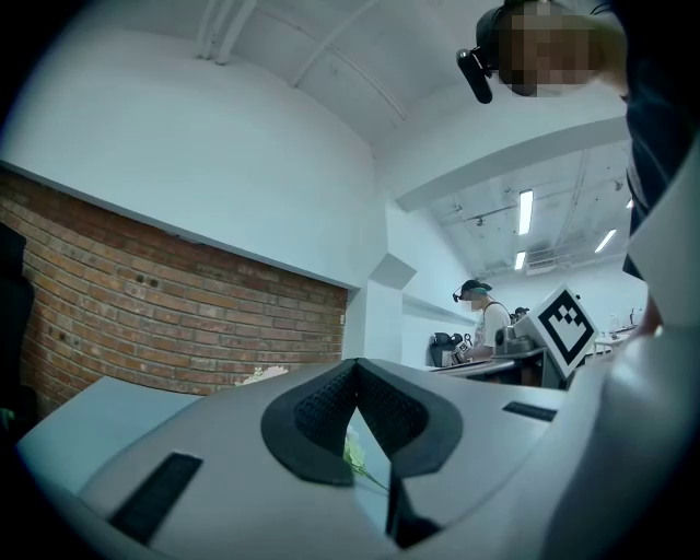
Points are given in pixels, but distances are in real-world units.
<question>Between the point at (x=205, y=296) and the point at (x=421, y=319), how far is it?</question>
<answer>207.1 centimeters</answer>
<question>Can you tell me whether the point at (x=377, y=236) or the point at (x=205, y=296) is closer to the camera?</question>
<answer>the point at (x=205, y=296)</answer>
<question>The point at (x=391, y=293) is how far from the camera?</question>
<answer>120.5 centimeters</answer>
